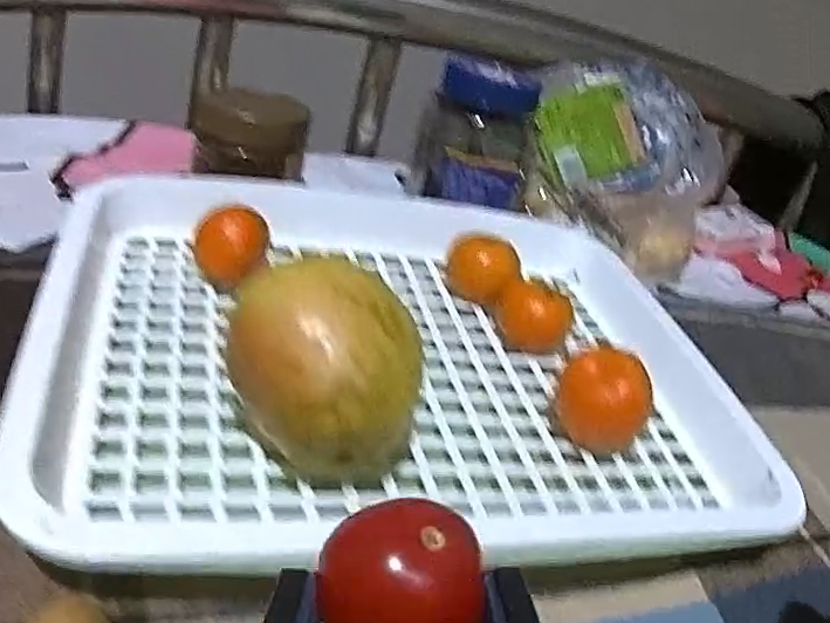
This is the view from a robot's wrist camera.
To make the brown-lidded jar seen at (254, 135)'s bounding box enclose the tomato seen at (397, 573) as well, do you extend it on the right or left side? right
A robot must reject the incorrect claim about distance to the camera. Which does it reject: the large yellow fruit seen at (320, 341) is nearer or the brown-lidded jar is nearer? the brown-lidded jar is nearer
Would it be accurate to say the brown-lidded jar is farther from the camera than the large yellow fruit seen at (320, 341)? yes
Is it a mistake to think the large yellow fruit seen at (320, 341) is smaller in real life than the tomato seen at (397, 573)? yes
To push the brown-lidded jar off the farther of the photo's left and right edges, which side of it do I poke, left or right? left
